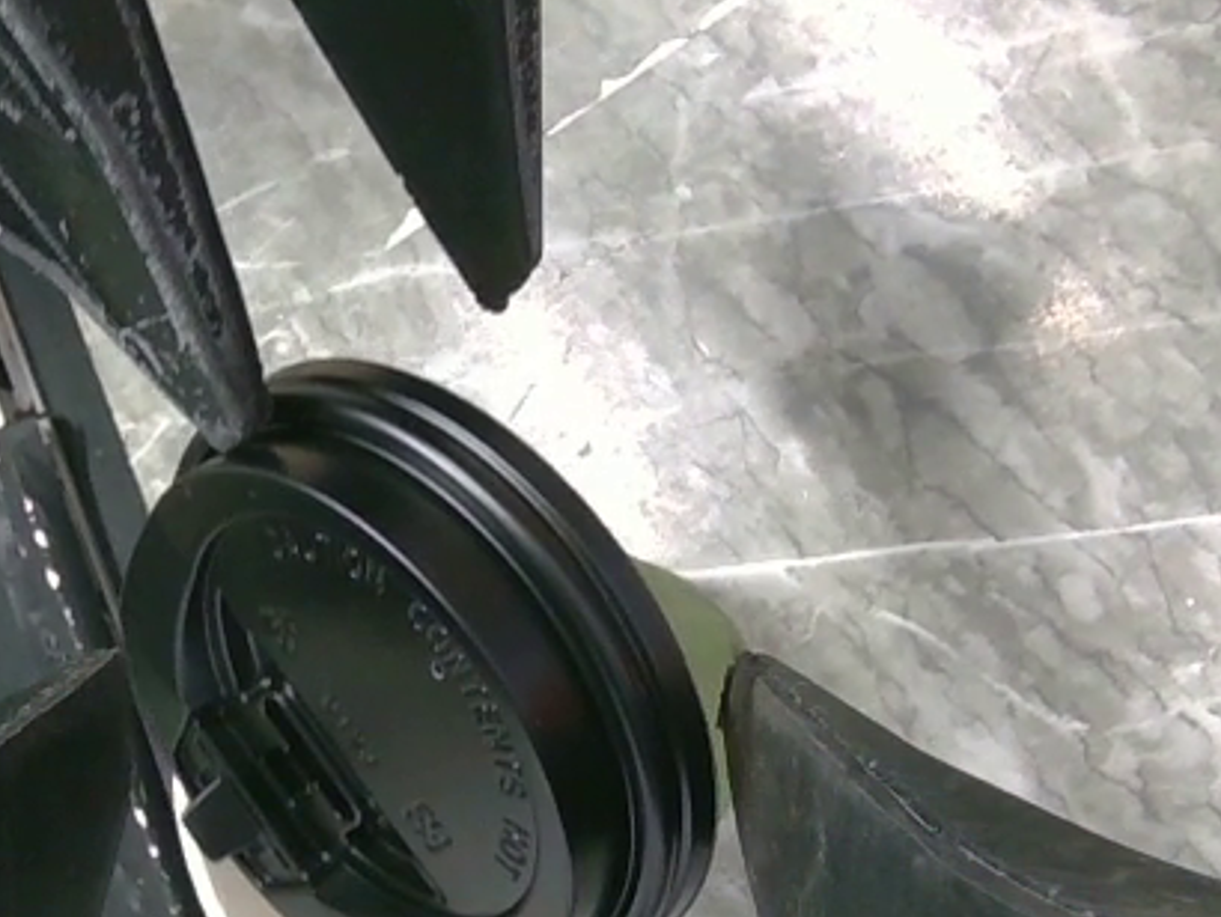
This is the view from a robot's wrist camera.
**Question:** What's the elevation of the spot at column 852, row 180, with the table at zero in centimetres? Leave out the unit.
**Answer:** 0.0

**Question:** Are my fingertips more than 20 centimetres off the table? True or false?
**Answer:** false

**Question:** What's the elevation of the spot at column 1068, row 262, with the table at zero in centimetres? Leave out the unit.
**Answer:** 0.0

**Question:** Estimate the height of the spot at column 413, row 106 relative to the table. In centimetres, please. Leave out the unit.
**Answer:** 13.3

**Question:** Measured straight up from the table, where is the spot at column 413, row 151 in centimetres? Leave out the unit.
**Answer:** 12.8

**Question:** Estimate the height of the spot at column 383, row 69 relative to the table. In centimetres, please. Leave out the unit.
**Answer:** 13.4

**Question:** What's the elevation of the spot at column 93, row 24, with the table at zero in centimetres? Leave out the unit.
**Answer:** 18.8

